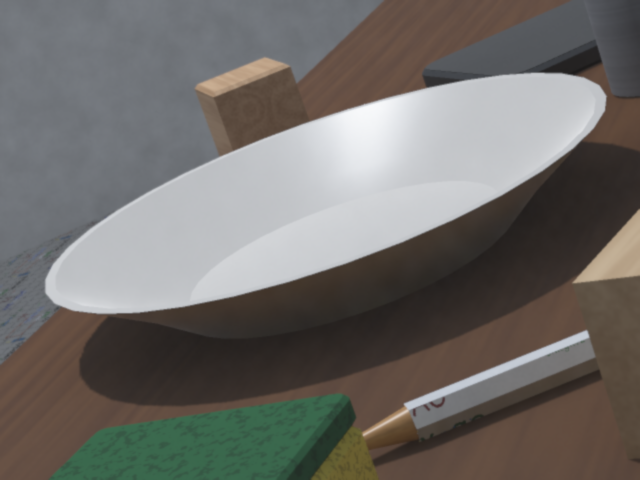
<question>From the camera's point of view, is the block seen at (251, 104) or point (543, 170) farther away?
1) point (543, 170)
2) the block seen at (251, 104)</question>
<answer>2</answer>
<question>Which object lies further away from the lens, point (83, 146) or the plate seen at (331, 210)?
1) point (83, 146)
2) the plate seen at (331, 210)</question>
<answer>1</answer>
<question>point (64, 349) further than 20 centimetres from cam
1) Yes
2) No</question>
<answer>1</answer>
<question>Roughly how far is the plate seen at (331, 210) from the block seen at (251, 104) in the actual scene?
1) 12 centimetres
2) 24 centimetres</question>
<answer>1</answer>
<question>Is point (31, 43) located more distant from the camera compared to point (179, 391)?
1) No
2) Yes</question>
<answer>2</answer>
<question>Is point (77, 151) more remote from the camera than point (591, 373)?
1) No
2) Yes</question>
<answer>2</answer>
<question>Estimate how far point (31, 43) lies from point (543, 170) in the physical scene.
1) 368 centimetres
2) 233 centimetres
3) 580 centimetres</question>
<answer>1</answer>
